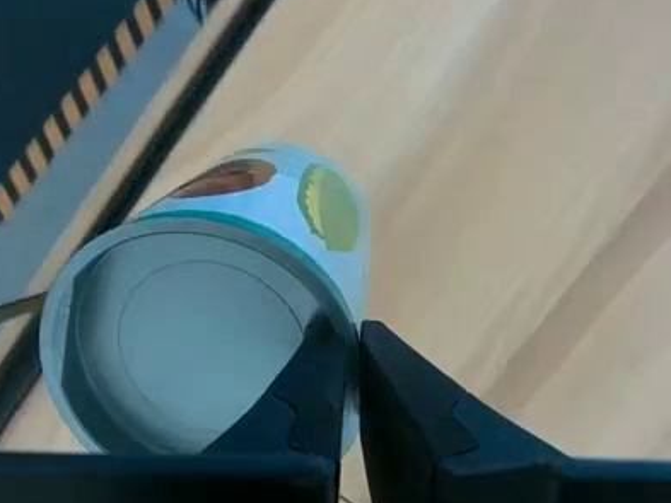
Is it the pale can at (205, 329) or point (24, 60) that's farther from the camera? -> point (24, 60)
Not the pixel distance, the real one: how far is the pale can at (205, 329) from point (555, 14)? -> roughly 23.7 cm
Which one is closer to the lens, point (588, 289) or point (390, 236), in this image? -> point (390, 236)
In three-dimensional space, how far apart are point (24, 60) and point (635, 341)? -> roughly 126.0 cm
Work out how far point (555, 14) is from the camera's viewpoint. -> roughly 26.4 cm
